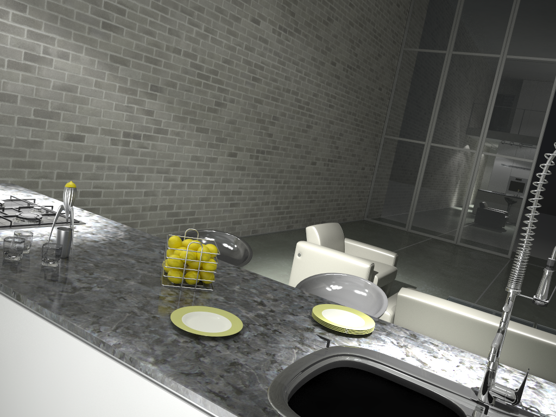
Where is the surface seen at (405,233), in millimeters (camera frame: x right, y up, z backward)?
(2807, -545, -10614)

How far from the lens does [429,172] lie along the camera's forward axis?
419 inches

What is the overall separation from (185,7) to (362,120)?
5.58 m

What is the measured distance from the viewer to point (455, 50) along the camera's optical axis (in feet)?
33.7

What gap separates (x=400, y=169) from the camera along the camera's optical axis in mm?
10950

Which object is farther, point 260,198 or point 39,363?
point 260,198

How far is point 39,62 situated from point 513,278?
399 centimetres

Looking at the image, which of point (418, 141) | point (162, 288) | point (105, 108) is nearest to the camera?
point (162, 288)

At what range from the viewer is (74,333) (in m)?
1.29

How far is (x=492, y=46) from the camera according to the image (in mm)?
9900

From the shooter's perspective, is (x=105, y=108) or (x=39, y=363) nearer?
(x=39, y=363)

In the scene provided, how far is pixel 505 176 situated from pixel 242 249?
28.0 feet

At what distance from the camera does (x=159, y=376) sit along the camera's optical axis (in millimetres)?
1131

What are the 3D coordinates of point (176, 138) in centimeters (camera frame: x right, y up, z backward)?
(-116, 80, -552)

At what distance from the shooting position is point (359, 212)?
438 inches

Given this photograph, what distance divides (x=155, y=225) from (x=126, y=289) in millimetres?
4052

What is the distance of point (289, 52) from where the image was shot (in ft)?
23.2

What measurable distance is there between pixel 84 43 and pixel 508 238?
8.77 meters

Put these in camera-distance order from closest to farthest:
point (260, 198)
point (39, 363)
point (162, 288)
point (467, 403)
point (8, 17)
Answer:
point (467, 403) < point (39, 363) < point (162, 288) < point (8, 17) < point (260, 198)

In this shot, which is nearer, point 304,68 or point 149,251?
point 149,251

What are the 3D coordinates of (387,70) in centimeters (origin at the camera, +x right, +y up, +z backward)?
(239, 300, -1050)

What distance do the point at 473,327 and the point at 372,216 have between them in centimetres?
835

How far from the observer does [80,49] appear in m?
4.24
